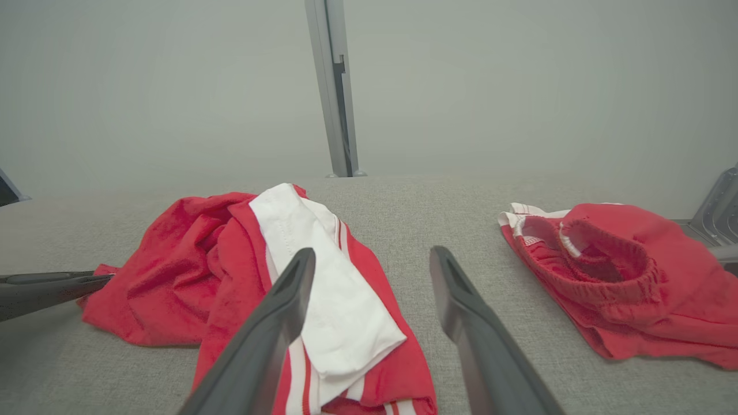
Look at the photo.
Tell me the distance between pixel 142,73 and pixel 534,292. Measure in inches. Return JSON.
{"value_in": 33.0}
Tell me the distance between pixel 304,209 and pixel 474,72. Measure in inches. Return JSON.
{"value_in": 22.2}
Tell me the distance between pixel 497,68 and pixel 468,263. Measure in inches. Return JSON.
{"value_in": 20.6}
